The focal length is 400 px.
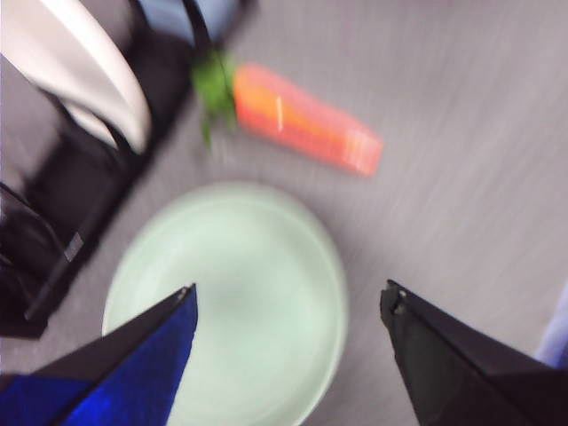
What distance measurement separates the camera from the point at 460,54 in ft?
1.128

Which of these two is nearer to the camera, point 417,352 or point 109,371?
point 109,371

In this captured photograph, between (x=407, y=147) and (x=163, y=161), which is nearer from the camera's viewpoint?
(x=407, y=147)

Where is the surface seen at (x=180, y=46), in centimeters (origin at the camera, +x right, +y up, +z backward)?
(-11.3, 17.2, -41.7)

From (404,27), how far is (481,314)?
255mm

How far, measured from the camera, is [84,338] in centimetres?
37.1

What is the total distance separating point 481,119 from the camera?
1.063 feet

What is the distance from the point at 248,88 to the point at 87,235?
207mm

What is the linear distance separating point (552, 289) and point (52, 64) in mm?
465

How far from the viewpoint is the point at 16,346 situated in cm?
39.0

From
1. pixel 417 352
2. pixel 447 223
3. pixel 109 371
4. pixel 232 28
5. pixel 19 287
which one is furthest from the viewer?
pixel 232 28

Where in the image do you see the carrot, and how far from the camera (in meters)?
(306, 121), 0.340 meters

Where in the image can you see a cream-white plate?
[80,61]

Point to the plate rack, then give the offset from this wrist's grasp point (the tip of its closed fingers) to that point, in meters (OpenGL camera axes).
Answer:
[80, 186], offset (-0.214, 0.054, -0.280)

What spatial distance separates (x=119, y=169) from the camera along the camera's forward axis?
0.398m

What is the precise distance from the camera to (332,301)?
0.311 m

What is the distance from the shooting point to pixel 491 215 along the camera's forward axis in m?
0.301

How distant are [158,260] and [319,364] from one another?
169 mm

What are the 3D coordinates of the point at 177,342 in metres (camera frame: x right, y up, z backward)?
(-0.031, -0.035, -0.111)

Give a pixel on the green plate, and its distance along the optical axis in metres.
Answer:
(225, 301), 0.339 metres

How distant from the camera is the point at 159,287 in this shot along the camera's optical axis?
359mm
